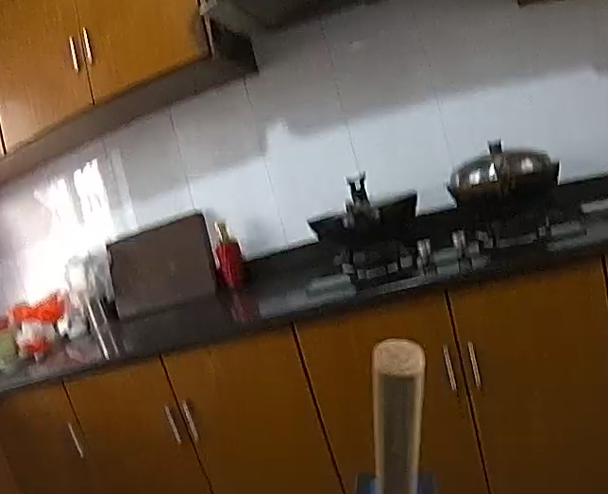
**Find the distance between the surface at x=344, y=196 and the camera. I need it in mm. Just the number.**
1913

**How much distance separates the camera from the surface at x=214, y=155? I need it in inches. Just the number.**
79.1

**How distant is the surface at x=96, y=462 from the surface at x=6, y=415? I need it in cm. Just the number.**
37.9

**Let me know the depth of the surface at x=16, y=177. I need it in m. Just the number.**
2.149

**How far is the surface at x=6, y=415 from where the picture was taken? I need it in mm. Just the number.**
1690

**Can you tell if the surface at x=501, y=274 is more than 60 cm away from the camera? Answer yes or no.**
yes

